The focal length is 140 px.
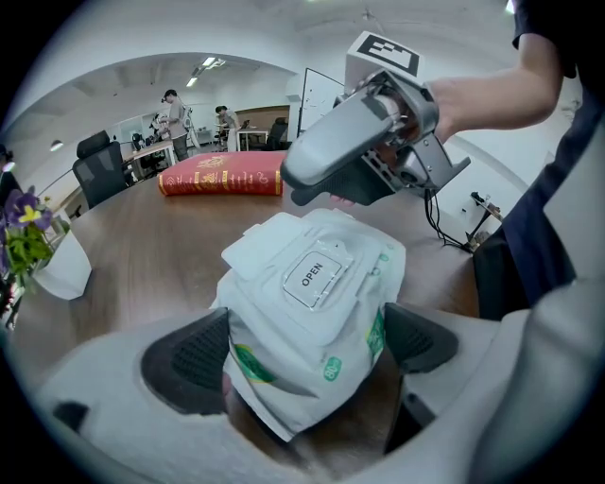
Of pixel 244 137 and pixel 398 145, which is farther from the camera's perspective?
pixel 244 137

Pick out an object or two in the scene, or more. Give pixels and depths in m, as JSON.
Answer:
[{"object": "word OPEN", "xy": [311, 274], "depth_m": 0.100}, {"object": "wet wipes pack", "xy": [311, 312], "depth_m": 0.081}]

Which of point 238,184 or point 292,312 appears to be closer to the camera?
point 292,312

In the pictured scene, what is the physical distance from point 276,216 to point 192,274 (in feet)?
0.383

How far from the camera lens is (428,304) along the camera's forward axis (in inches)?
5.04

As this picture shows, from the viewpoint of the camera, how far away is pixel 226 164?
0.254m

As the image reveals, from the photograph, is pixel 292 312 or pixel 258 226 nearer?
pixel 292 312

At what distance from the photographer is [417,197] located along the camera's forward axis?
41.3cm

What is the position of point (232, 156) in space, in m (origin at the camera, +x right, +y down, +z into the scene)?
(-0.188, -0.210, 0.308)

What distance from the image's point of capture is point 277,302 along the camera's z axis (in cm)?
8.6

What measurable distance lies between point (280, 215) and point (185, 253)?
0.416ft

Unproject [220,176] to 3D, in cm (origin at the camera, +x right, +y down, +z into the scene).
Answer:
(-15.6, -11.5, 22.5)

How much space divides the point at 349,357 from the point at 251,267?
0.309 ft

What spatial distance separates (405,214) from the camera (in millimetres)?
290

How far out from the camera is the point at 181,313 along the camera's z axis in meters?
0.095

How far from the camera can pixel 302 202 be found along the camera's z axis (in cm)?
18.5

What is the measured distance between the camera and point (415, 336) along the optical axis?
0.188ft

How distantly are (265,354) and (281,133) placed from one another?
12.077 feet
